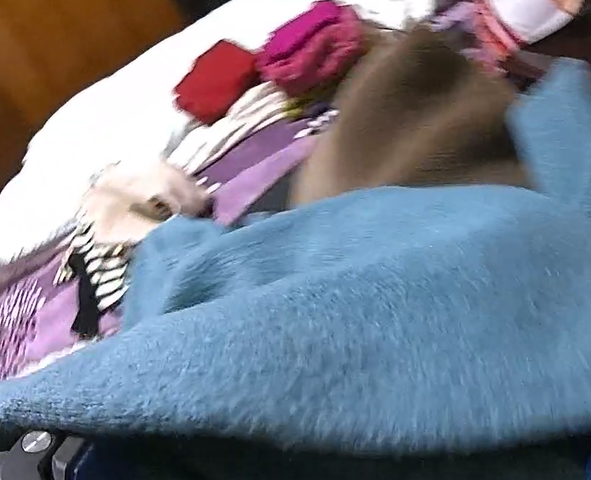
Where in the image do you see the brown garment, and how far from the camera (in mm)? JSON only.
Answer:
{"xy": [423, 114], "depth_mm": 200}

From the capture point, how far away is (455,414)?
0.236 feet

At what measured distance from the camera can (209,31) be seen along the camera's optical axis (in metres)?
1.67

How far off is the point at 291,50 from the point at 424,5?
439 mm

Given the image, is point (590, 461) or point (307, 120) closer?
point (590, 461)

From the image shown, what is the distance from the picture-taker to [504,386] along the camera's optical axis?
0.07 m

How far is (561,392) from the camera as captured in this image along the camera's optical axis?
7.0 cm

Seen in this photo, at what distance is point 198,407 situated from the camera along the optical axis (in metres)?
0.07

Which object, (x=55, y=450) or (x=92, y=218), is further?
(x=92, y=218)

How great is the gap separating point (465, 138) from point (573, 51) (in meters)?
0.75

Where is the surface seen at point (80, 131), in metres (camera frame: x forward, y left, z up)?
(1.574, 0.860, 0.406)

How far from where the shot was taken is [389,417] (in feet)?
0.24

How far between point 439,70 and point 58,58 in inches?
136.26

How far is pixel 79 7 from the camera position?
2.69 meters

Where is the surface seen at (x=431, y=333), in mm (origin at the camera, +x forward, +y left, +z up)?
(83, -26, -19)

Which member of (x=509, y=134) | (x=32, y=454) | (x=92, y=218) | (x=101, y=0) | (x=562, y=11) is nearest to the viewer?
(x=32, y=454)

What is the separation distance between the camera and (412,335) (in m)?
0.08

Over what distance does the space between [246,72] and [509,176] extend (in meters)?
1.06

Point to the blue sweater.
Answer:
(386, 315)
